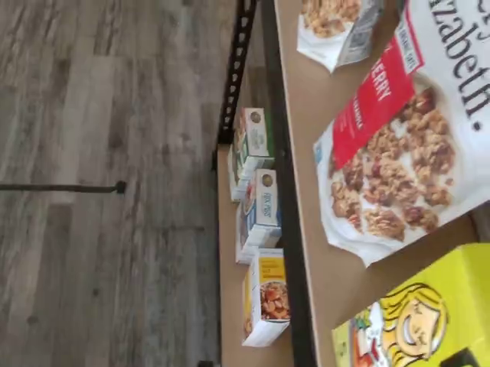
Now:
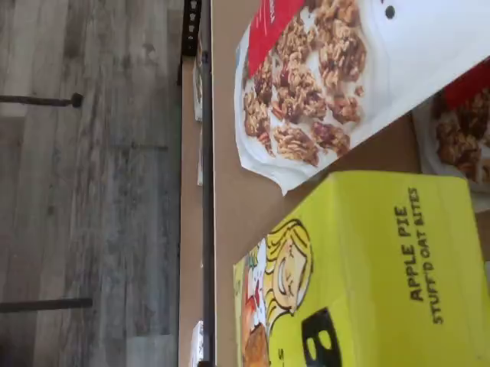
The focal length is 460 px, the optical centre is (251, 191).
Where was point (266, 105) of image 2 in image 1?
[357, 192]
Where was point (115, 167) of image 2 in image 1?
[156, 248]
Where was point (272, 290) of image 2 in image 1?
[395, 343]
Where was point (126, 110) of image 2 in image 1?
[166, 194]
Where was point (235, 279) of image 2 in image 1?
[337, 342]
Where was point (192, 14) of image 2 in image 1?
[228, 108]
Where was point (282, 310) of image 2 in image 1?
[413, 358]
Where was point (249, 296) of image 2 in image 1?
[363, 353]
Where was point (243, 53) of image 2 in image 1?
[327, 150]
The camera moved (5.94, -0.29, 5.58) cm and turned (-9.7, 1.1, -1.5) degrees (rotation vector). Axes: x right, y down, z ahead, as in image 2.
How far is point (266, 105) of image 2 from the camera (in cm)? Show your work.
Match in image 1: (357, 192)
Lens distortion: small
Corrected for the turn = (357, 192) rotated by (9.7, -1.1, 1.5) degrees = (350, 116)
Parallax in x = 350 - 266 = 84 px
Pixels from centre = 350 - 251 = 99 px
Depth = (focal length × move right - pixels from centre × move ahead) / parallax = (460 × 5.94 - 99 × 5.58) / 84 = (2732.4 - 552.42) / 84 = 2179.98 / 84 = 26.0 cm
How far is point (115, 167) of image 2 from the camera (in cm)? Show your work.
Match in image 1: (156, 248)
Lens distortion: small
Corrected for the turn = (156, 248) rotated by (9.7, -1.1, 1.5) degrees = (147, 167)
Parallax in x = 147 - 115 = 32 px
Pixels from centre = 147 - 251 = -104 px
Depth = (focal length × move right - pixels from centre × move ahead) / parallax = (460 × 5.94 - (-104) × 5.58) / 32 = (2732.4 - (-580.32)) / 32 = 3312.72 / 32 = 103.5 cm
